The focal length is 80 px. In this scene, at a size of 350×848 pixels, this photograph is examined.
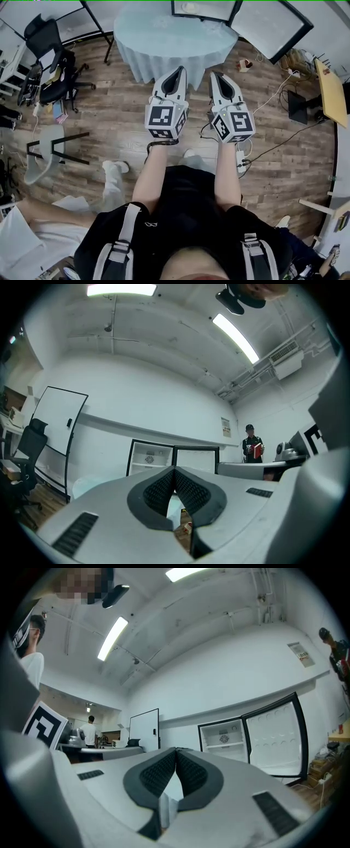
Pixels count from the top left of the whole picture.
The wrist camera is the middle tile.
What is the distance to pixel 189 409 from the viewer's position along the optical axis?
1676 mm

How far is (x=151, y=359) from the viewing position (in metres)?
1.571

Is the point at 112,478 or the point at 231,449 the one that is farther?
the point at 231,449

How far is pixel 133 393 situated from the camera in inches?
50.21

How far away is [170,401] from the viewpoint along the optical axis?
60.37 inches

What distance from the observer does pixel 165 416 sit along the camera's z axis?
1.392m

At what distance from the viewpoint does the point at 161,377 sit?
164.1 centimetres

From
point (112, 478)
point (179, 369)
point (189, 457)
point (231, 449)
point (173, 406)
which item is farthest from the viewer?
point (231, 449)

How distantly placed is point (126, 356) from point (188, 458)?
239.8 cm

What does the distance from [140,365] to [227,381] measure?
2.333 metres

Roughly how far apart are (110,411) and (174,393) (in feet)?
3.979

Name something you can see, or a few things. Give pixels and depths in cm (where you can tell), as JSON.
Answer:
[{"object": "open fridge", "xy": [151, 456], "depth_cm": 87.0}, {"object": "red book", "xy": [257, 451]}]

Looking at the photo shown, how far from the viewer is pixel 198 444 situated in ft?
5.433

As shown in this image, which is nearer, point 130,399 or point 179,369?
point 130,399

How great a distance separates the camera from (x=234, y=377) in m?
1.830

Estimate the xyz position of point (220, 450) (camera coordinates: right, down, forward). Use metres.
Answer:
(1.097, 0.644, 1.811)

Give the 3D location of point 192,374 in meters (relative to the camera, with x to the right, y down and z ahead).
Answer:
(0.425, -1.250, 1.899)

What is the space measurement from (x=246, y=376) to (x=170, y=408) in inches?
88.71
